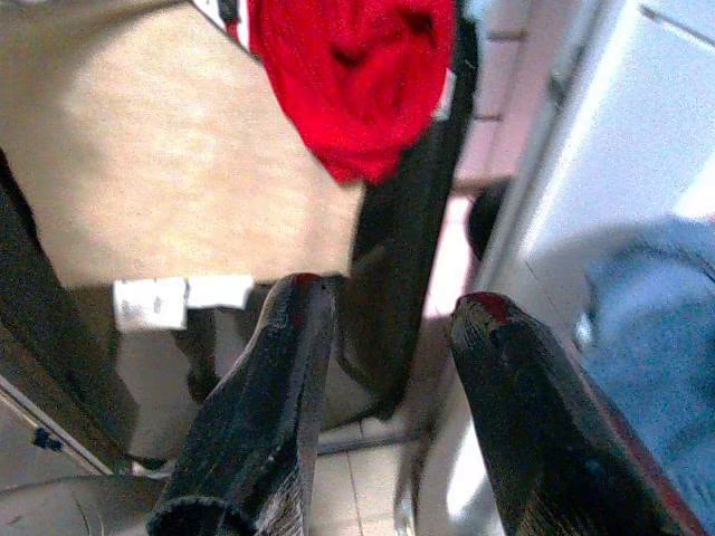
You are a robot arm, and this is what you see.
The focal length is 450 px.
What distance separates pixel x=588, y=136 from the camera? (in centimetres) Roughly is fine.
Estimated at 38 cm.
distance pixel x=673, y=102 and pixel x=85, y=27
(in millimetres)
412 mm or so.
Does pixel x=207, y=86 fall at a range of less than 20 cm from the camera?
no
